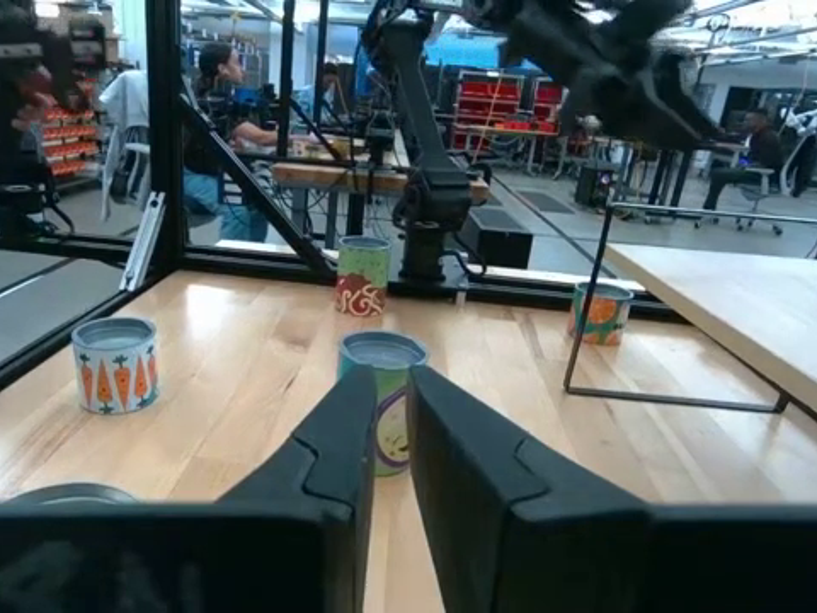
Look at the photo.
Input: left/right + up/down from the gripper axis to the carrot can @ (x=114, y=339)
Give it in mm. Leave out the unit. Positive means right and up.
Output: (-195, -128)
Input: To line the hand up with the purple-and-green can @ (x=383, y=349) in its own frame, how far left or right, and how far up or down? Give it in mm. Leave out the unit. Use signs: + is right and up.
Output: (18, -113)
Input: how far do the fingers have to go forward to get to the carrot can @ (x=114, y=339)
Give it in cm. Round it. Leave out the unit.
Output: 31
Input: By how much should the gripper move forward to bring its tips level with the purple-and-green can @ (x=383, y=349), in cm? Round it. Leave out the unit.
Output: 26
